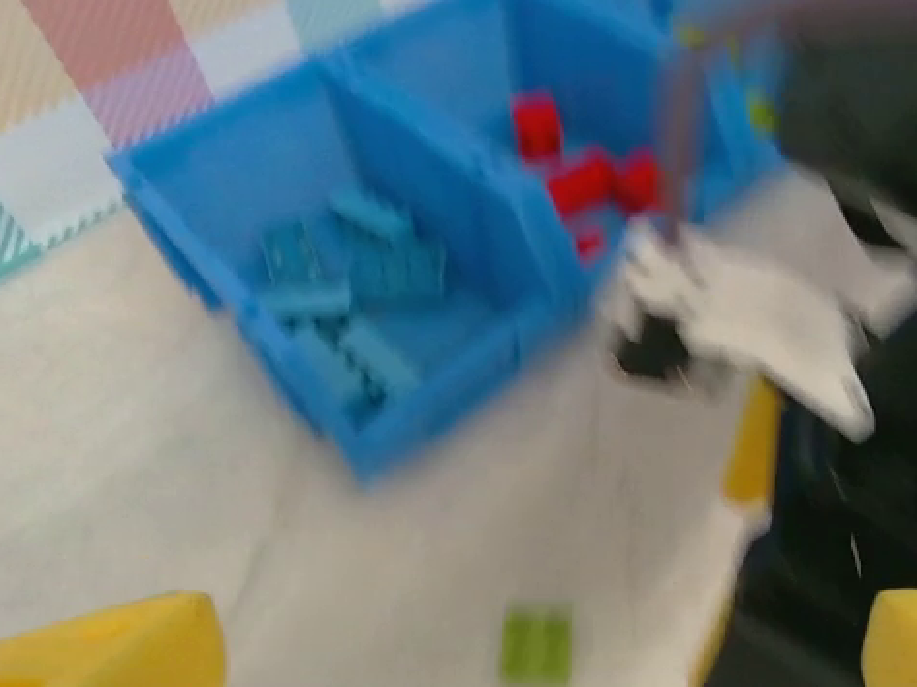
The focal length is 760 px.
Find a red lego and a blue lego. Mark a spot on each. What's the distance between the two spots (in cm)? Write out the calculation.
Red lego: at (537, 123), depth ≈ 55.7 cm
Blue lego: at (357, 206), depth ≈ 51.5 cm
Difference in the image plane ≈ 14.0 cm
Depth difference = 55.7 − 51.5 = 4.2 cm
Distance = √(difference in the image plane² + depth difference²) = √(14.0² + 4.2²) = 14.6 cm
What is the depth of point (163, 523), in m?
0.417
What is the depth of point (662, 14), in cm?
65.5
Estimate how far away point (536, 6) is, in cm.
53.3
